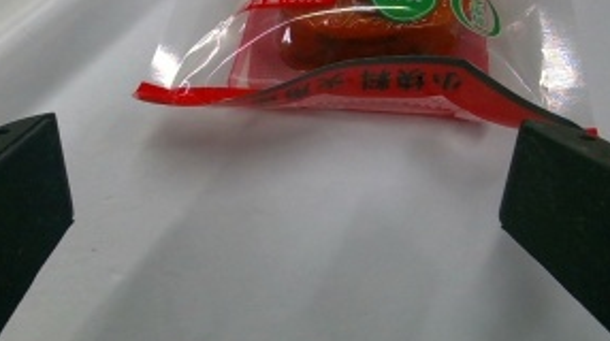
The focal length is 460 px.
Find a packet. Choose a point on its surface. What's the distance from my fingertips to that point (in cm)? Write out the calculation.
Where the fingertips would meet: at (295, 153), depth ≈ 11.2 cm
Packet: at (374, 1), depth ≈ 12.4 cm
Forward = object depth - fingertip depth = 12.4 - 11.2 = 1.2 cm
Right of the fingertips ≈ 2.2 cm
Down from the fingertips ≈ -4.1 cm
Distance = √(forward² + right² + down²) = √(1.2² + 2.2² + (-4.1)²) = 4.8 cm
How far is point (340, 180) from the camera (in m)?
0.129
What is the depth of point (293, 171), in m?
0.132
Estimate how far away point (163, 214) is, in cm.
13.0
